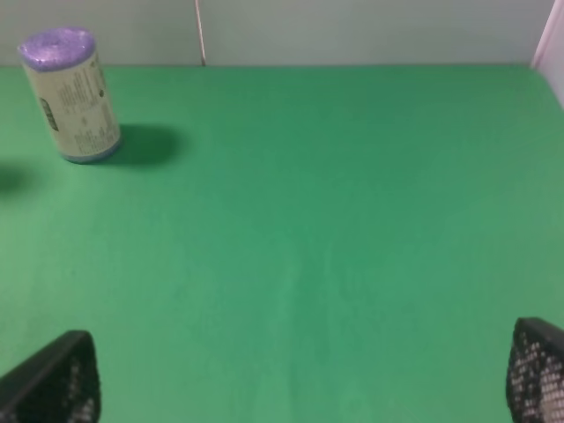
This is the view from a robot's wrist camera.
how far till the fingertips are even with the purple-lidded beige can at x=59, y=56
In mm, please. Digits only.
353
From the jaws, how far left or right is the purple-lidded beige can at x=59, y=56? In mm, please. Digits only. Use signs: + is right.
-182
